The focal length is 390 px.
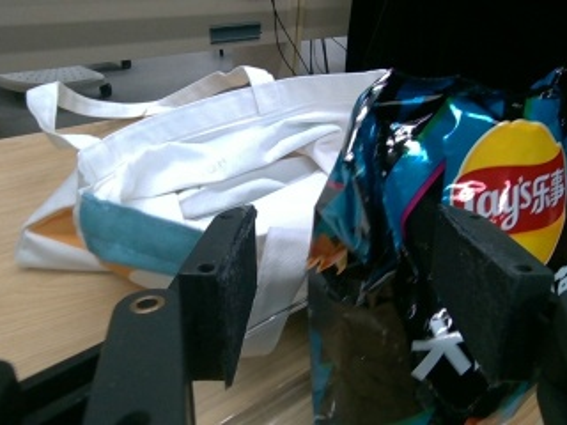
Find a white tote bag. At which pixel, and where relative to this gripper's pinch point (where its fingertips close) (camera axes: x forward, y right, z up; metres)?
(195, 160), offset (0.256, -0.098, 0.057)

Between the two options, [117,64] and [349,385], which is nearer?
[349,385]

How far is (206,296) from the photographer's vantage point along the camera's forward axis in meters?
0.07

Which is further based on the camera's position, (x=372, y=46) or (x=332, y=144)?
(x=372, y=46)

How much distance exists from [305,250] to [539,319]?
0.423 feet

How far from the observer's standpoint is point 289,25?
154.7 cm

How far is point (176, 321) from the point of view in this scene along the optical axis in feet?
0.21

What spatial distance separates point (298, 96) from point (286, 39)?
1.33 meters

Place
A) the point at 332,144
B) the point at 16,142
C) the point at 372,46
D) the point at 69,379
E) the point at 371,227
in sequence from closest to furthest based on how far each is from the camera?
1. the point at 69,379
2. the point at 371,227
3. the point at 332,144
4. the point at 16,142
5. the point at 372,46

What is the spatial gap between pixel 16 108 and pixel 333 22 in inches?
53.80

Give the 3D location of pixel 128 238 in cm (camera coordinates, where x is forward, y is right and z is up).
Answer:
(20.4, -8.0, -1.3)

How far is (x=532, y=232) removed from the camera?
13.4 centimetres

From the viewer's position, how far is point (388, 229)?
125 millimetres

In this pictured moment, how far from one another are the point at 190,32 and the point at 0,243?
126.2cm

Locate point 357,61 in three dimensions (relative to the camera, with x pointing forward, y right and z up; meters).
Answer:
(1.547, 0.300, 0.616)

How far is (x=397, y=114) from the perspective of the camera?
0.13 meters

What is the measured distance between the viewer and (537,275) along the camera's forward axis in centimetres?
6.6

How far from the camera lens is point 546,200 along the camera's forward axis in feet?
0.46
